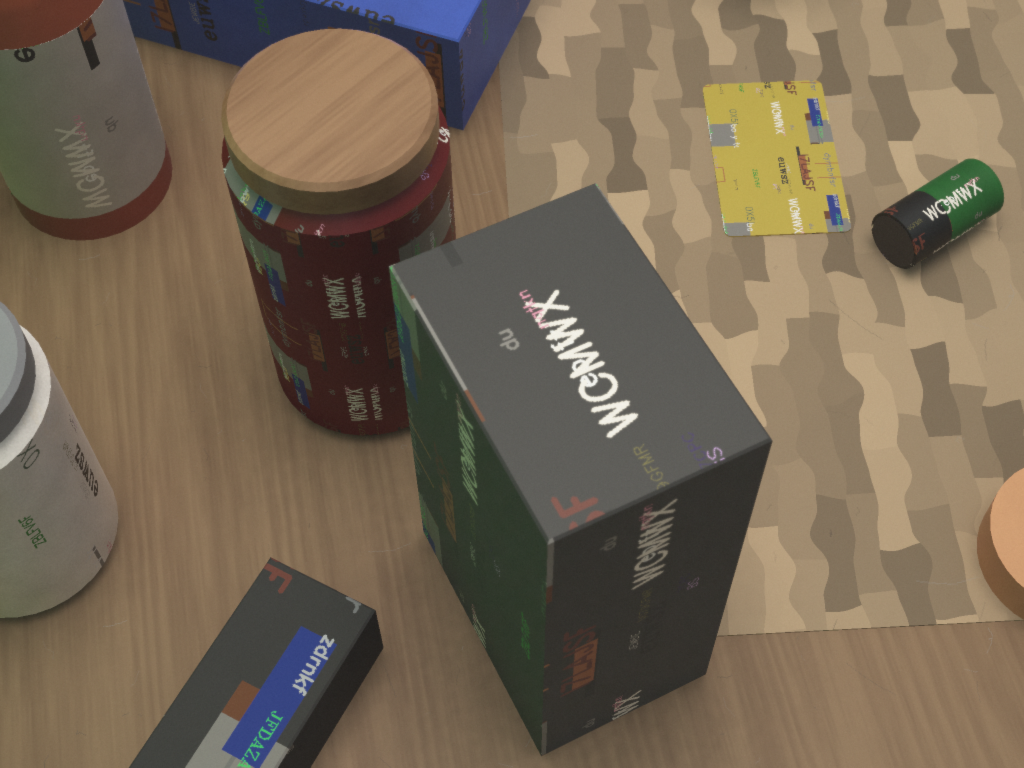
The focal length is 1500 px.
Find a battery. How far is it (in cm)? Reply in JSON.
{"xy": [937, 213], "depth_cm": 60.7}
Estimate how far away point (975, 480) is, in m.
0.571
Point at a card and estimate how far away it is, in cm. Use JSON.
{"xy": [775, 159], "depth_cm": 65.4}
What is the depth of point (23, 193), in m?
0.616
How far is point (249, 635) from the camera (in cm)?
50.3
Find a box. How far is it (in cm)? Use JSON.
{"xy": [574, 460], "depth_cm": 38.4}
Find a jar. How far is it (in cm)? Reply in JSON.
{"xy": [336, 211], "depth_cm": 46.4}
